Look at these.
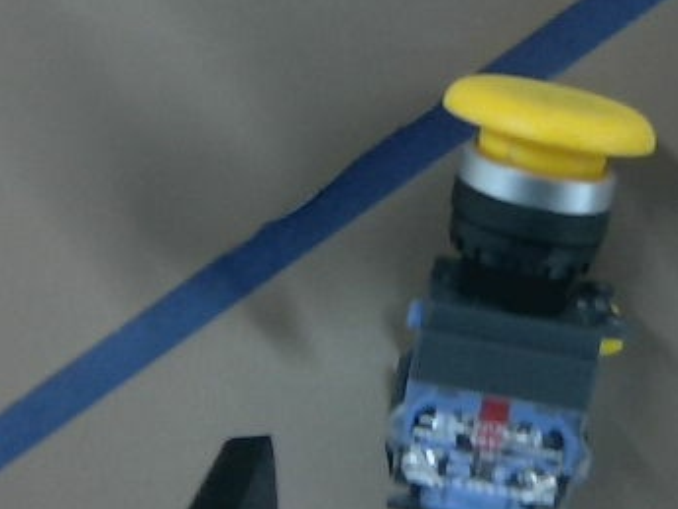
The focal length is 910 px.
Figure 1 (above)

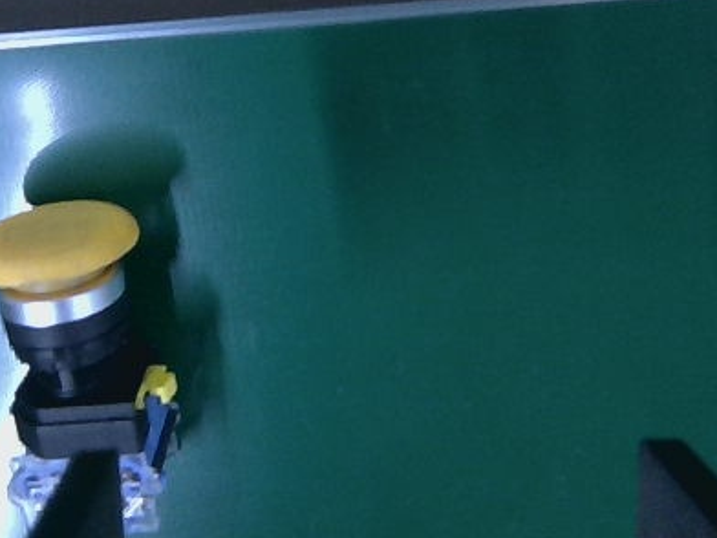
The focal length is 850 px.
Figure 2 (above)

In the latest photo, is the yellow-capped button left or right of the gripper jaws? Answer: left
